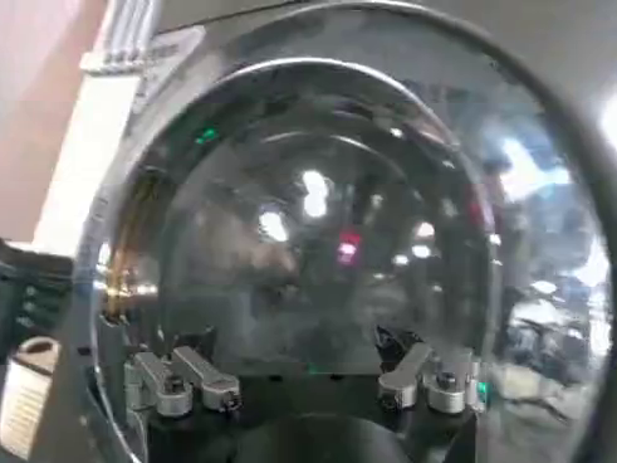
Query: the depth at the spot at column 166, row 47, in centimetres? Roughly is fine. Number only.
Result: 59
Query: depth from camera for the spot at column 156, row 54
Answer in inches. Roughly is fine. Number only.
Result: 24
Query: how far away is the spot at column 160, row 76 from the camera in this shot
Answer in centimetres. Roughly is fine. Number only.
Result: 58
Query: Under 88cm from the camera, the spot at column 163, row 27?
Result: Yes
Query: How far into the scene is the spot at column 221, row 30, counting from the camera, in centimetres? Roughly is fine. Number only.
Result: 55
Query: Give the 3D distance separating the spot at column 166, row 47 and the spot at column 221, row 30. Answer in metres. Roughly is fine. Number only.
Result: 0.10
